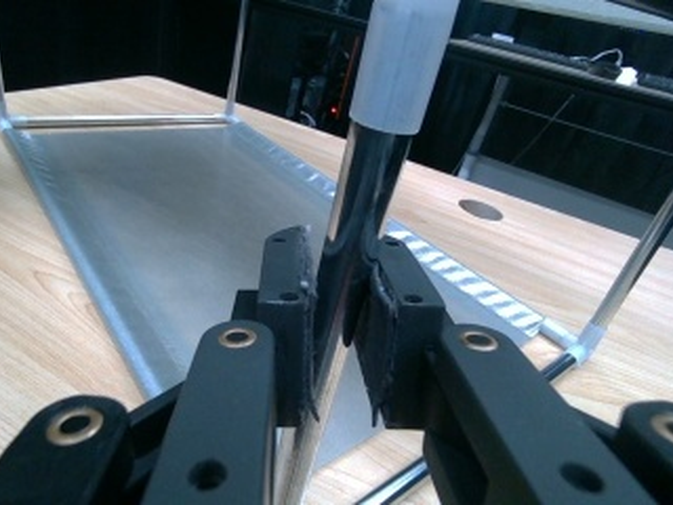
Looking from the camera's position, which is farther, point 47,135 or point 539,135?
point 539,135

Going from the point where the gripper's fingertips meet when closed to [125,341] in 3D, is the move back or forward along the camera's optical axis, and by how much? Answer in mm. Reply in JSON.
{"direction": "forward", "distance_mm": 122}

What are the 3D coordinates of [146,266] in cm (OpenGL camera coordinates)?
(-12.7, -0.9, -29.5)

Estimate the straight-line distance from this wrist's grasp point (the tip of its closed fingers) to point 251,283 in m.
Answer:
0.202

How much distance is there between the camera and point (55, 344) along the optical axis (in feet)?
0.730

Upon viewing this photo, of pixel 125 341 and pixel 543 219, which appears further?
pixel 543 219

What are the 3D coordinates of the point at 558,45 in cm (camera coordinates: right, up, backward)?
(77.1, 72.6, -167.1)

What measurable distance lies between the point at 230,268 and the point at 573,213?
165.4cm

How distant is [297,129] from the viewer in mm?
632

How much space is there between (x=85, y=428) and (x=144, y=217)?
31.8 centimetres

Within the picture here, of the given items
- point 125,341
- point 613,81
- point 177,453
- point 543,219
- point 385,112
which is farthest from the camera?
point 613,81

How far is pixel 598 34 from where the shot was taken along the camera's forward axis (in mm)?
1629

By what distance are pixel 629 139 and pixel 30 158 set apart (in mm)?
1888

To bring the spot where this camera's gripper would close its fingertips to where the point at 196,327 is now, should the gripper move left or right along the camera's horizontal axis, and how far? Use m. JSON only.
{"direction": "left", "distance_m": 0.079}

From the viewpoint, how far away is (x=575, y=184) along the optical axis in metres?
1.805

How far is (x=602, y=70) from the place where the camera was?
1.234 m

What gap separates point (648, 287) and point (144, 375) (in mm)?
449

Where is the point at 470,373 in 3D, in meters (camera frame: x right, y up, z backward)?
(0.018, -0.017, -0.066)

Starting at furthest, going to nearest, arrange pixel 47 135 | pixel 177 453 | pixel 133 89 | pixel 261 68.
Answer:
pixel 261 68, pixel 133 89, pixel 47 135, pixel 177 453

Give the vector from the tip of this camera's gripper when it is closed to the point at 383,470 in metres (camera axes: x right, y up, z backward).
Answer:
(0.023, -0.093, -0.098)

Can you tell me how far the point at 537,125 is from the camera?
1723mm

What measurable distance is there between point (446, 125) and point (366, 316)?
187.1 centimetres

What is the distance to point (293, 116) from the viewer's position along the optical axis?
187.1cm

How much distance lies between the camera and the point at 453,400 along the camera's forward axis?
6.8cm

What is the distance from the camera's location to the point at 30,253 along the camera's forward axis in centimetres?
27.7

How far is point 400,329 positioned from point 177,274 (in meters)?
0.247

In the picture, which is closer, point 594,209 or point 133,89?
point 133,89
